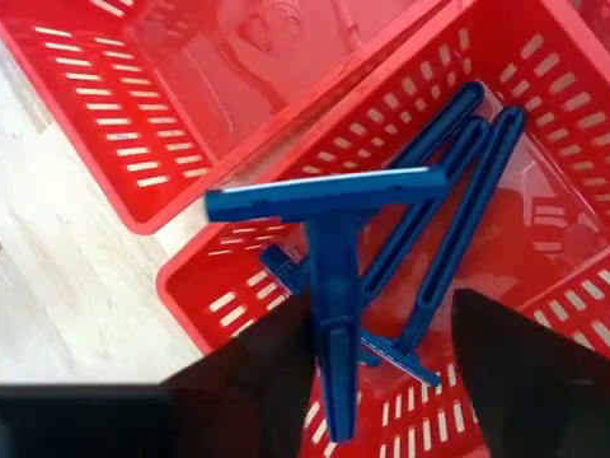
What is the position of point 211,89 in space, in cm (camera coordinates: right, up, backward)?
(-4.2, 6.3, -19.1)

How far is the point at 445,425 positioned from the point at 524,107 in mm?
121

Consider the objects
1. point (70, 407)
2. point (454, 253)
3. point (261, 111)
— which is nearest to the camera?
point (70, 407)

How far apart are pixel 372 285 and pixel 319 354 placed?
0.090 metres

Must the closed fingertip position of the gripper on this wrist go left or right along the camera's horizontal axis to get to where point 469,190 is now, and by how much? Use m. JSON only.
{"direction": "right", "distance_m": 0.042}

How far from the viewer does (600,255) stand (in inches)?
5.81

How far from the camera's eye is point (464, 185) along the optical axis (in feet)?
0.531

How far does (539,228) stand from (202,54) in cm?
16.3

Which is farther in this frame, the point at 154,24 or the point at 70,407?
the point at 154,24

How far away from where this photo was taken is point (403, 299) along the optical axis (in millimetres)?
178

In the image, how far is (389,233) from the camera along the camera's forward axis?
0.175 m

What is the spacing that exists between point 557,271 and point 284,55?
0.144 metres

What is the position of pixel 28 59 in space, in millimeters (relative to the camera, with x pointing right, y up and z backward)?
(-95, 59, -151)

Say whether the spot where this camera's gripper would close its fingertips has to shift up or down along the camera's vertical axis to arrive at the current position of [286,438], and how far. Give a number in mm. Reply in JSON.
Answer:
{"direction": "down", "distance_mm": 19}

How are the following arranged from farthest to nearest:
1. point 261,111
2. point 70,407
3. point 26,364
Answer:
point 26,364 > point 261,111 > point 70,407

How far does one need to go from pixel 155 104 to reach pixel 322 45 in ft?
0.254

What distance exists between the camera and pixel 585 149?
126 millimetres

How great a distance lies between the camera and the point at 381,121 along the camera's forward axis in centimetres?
13.6

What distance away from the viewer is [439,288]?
16.0cm

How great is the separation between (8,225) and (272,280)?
177 mm

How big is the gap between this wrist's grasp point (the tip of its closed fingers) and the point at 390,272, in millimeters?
64

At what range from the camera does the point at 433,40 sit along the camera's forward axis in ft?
0.357

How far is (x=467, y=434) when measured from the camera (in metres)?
0.138

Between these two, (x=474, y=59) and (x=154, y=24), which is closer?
(x=474, y=59)

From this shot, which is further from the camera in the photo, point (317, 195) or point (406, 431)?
point (406, 431)

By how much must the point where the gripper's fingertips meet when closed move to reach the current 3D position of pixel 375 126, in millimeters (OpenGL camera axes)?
(3, 53, -30)

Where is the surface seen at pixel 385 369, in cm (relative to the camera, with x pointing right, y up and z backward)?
(3.7, -6.4, -18.5)
